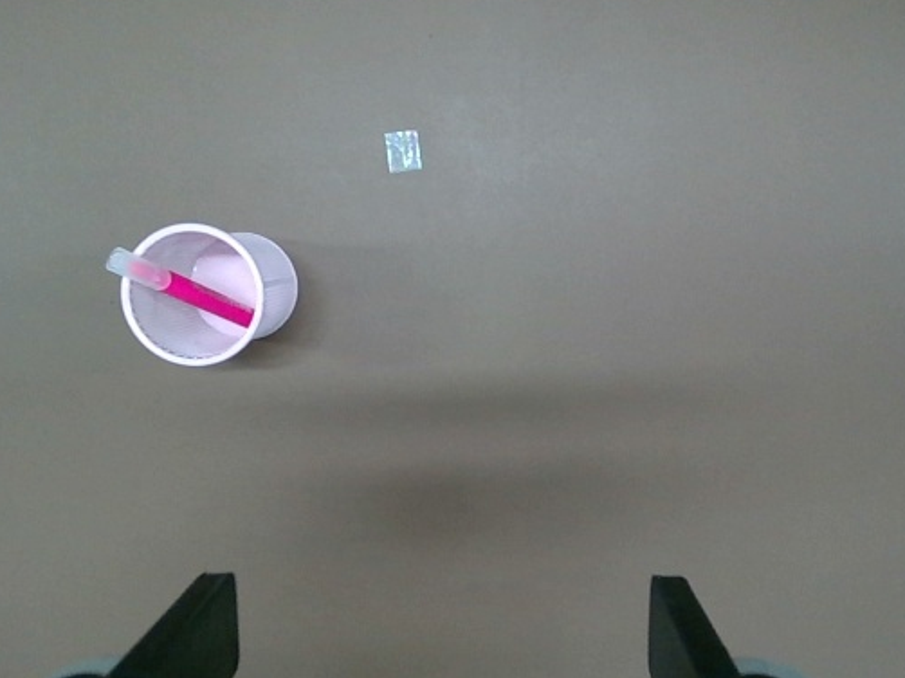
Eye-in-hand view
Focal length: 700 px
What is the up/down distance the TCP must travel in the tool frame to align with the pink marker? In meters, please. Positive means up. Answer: 0.077
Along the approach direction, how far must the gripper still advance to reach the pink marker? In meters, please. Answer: 0.261
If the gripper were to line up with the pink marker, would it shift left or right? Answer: left
